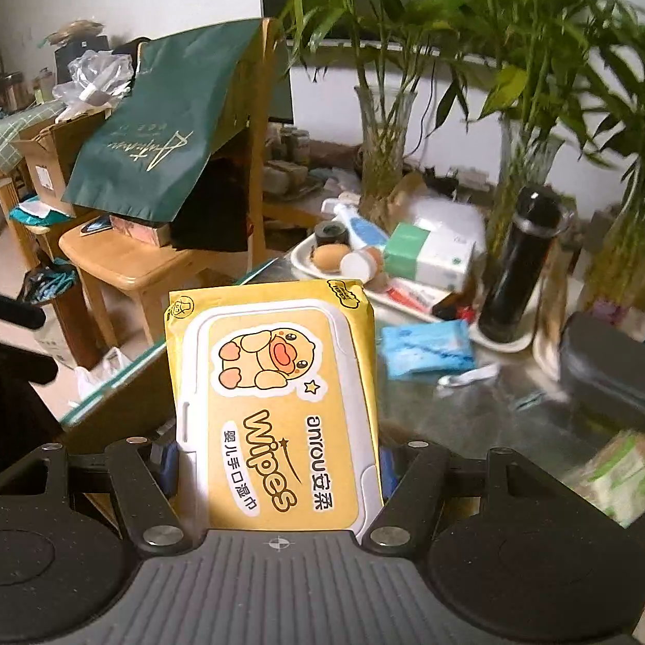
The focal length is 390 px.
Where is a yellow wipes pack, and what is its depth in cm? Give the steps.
Pixel: (273, 380)
Endpoints: (177, 415), (375, 405)
Span in pixels = √((375 - 177)² + (415 - 405)²) = 198 px
Real span ≈ 6.0 cm
Depth = focal length · real span / span in pixels = 390 · 6.0 / 198 = 11.8 cm
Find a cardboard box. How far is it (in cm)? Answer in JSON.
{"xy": [49, 147], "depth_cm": 83.6}
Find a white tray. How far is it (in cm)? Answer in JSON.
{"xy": [299, 256], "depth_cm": 67.5}
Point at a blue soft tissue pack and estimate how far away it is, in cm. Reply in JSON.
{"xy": [419, 347], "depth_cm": 49.7}
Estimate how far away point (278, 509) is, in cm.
9.6
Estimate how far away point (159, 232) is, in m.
0.779
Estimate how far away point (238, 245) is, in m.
0.862
